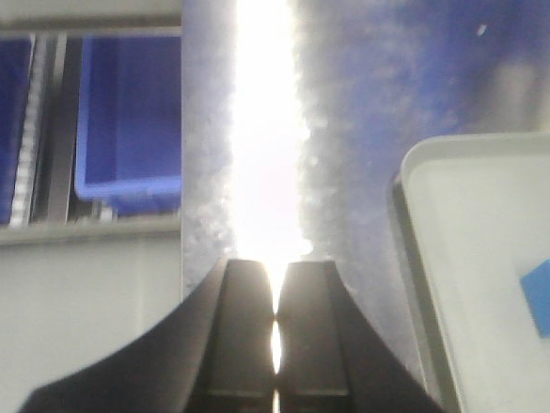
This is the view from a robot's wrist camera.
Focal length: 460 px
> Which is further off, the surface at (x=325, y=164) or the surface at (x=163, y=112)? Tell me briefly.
The surface at (x=163, y=112) lies farther out.
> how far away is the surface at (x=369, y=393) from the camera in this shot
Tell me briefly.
I'd estimate 7.1 centimeters.
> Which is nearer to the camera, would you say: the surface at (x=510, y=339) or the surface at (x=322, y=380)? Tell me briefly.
I'd say the surface at (x=322, y=380).
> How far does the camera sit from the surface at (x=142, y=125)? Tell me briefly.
99.4 centimeters from the camera.
